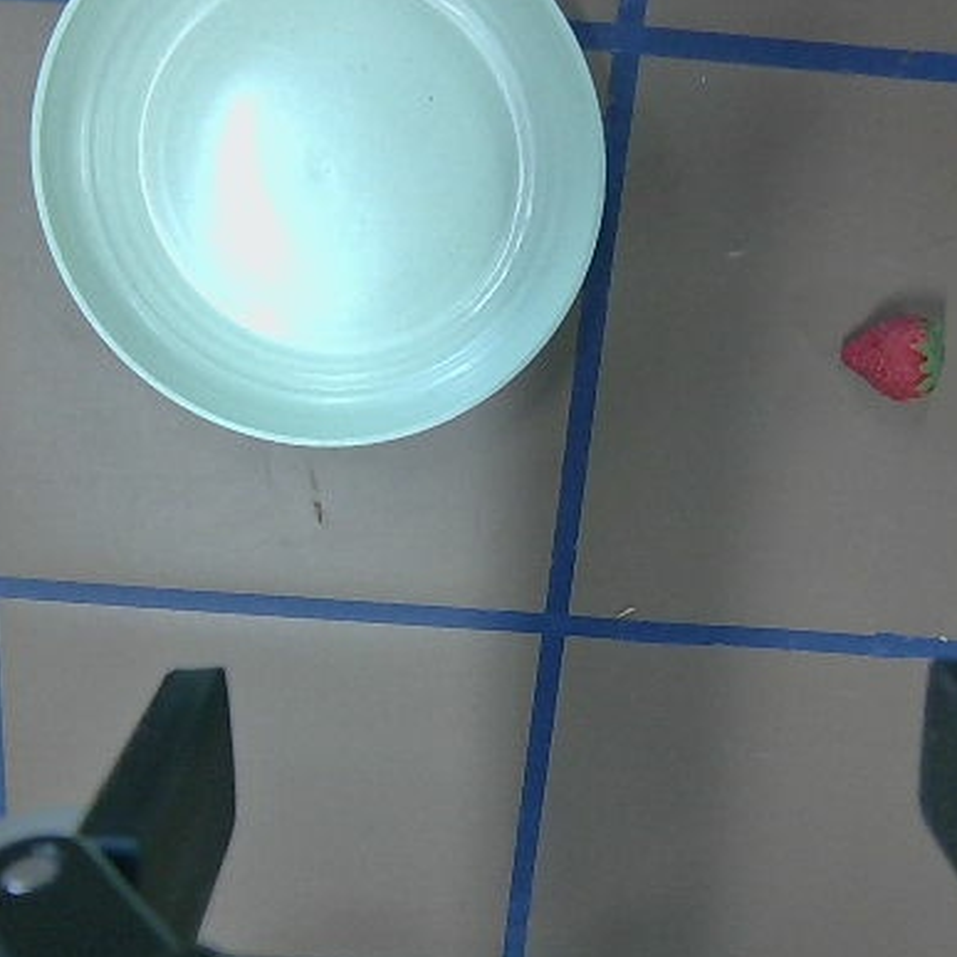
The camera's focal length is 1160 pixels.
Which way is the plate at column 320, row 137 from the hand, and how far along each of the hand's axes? left 3.1 inches / up 3.2 inches / forward 11.0 inches
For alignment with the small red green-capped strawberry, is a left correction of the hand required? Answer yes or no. no
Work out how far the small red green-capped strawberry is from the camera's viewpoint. approximately 16.8 inches
